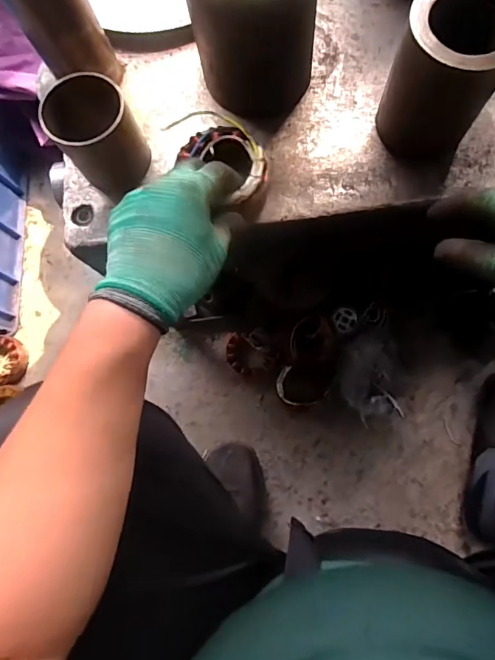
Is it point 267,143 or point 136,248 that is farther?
point 267,143

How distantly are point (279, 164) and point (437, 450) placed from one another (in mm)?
594

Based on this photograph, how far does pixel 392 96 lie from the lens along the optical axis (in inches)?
15.24

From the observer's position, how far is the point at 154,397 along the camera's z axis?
34.79 inches

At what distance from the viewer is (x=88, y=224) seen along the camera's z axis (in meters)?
0.45

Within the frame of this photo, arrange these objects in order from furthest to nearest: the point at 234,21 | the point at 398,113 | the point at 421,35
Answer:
1. the point at 398,113
2. the point at 234,21
3. the point at 421,35

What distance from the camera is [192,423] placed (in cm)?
85.0

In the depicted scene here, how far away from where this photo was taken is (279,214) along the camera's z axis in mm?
432

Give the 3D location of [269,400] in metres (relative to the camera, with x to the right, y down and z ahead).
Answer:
(0.042, 0.120, 0.831)

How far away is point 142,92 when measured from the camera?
0.47m

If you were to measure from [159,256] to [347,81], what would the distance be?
11.53 inches

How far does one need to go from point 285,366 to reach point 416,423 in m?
0.25

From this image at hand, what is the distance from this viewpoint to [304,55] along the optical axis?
0.42 m

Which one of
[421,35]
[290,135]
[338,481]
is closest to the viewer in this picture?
[421,35]

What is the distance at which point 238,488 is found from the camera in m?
0.78

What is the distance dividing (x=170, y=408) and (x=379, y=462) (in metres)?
0.38

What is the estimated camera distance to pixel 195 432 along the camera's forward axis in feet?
2.79

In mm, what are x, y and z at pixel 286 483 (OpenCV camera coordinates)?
(70, 254, 818)

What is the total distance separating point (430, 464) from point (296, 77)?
657 millimetres

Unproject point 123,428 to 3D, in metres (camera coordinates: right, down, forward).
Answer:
(-0.089, 0.070, 0.357)

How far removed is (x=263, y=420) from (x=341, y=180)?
502 millimetres

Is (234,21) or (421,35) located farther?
(234,21)

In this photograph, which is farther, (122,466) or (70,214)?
(70,214)
